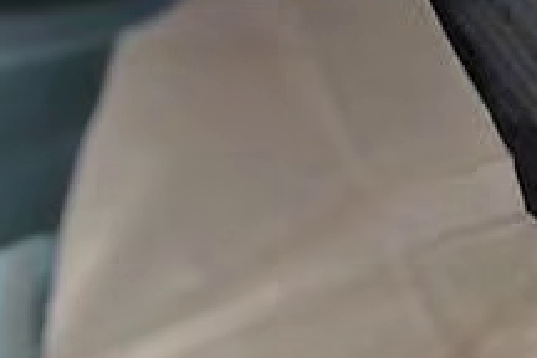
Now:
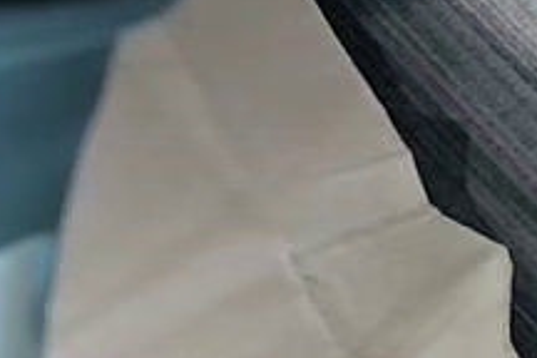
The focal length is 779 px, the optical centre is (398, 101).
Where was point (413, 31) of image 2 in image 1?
[513, 36]
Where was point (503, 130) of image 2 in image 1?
out of view
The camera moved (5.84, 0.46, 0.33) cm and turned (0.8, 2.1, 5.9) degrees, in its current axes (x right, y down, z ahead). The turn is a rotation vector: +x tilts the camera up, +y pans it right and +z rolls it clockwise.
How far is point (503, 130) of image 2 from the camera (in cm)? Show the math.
In image 1: out of view, so can't triangulate
Depth ≈ 71.0 cm
